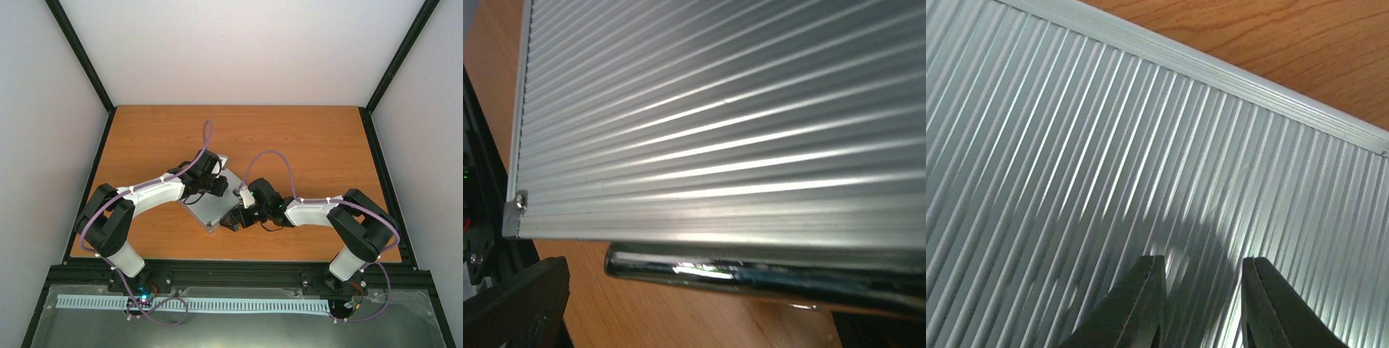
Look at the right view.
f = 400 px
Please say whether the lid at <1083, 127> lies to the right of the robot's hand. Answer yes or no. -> No.
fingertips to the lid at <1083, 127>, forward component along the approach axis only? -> Approximately 1.0 in.
